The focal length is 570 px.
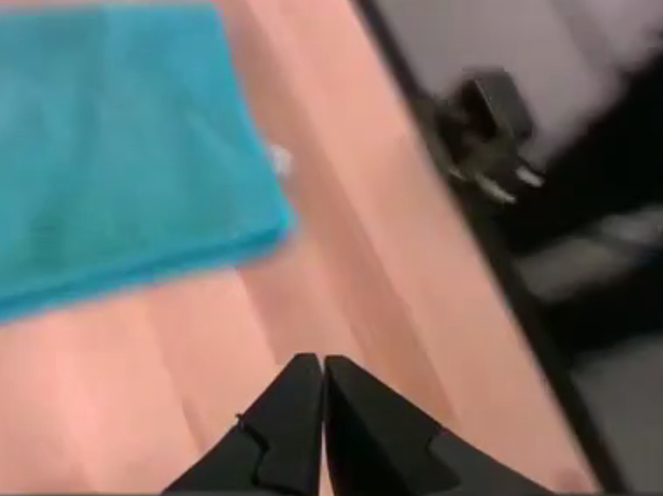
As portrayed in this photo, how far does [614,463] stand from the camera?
0.312m

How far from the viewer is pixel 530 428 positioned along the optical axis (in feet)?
0.981

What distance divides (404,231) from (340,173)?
4.7 centimetres

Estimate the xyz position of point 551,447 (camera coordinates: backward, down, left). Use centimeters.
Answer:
(-30.0, 10.4, -11.3)

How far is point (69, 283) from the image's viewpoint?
0.228m

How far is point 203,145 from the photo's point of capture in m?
0.282

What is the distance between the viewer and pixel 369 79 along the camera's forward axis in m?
0.349

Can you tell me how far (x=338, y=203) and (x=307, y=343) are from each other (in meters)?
0.080

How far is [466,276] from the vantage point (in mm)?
321

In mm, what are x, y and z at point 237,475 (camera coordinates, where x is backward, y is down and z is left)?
(-59, 25, 10)

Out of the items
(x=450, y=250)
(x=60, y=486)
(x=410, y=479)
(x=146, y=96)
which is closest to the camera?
(x=410, y=479)

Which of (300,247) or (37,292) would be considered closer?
(37,292)

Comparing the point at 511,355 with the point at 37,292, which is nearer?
the point at 37,292

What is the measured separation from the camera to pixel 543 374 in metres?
0.316

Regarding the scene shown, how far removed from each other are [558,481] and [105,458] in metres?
0.223

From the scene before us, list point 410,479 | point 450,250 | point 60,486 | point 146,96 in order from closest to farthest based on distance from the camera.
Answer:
1. point 410,479
2. point 60,486
3. point 146,96
4. point 450,250

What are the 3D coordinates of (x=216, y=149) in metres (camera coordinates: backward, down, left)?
(-0.284, -0.050, 0.059)

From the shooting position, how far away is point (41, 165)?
0.243 m

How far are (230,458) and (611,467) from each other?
308mm

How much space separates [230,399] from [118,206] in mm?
100

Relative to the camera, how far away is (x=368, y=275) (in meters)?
0.294

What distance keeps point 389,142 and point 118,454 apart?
22.2 cm

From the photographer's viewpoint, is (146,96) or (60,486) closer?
(60,486)
